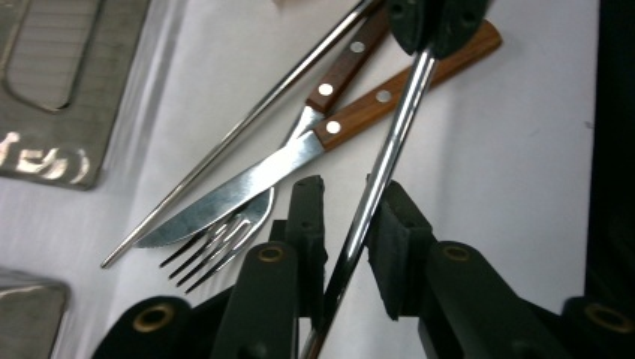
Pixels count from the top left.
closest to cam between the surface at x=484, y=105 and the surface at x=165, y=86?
The surface at x=484, y=105 is in front.
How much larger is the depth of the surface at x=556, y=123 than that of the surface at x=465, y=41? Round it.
7 centimeters, approximately.
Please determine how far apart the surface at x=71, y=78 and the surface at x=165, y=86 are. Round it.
I'd say 5 centimeters.
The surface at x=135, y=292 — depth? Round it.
17 centimeters or so.
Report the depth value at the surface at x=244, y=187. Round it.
16 centimeters from the camera.
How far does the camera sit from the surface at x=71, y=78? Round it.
Roughly 16 centimeters from the viewpoint.
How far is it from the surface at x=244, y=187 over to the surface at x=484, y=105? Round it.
Approximately 12 centimeters.
